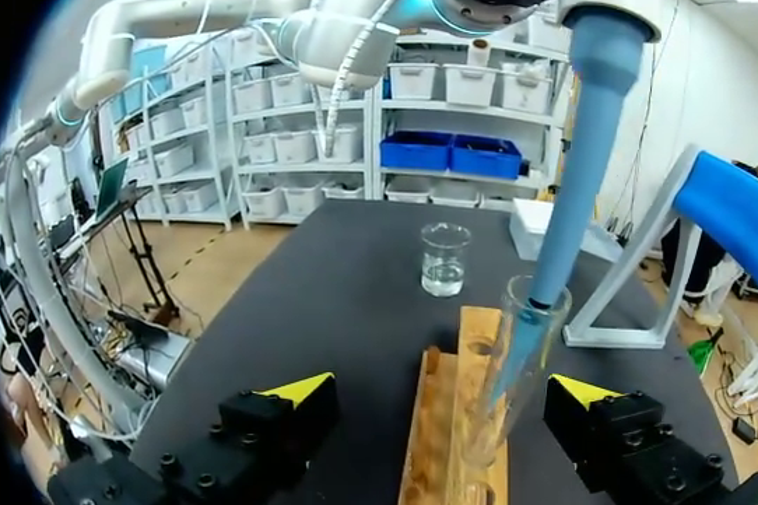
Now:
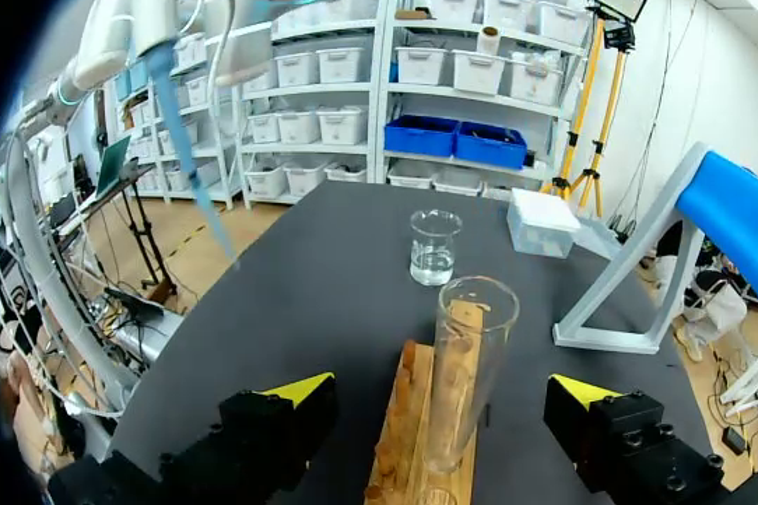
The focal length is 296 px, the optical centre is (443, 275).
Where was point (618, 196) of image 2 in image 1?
[614, 199]
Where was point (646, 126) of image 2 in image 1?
[637, 128]
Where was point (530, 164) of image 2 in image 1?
[525, 173]
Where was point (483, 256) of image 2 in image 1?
[490, 266]
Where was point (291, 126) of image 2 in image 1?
[287, 146]
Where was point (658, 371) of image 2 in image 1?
[666, 365]
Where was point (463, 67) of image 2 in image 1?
[455, 81]
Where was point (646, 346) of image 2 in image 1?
[653, 341]
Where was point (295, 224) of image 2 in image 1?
[303, 242]
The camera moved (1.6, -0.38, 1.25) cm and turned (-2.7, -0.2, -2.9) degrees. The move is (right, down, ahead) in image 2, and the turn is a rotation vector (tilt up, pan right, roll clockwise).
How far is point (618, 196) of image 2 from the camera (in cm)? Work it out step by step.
Same point in image 1: (614, 199)
Lens distortion: too large to triangulate
Estimated depth: about 215.5 cm
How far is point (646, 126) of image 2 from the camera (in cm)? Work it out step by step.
Same point in image 1: (637, 128)
Lens distortion: too large to triangulate
Estimated depth: about 173.5 cm
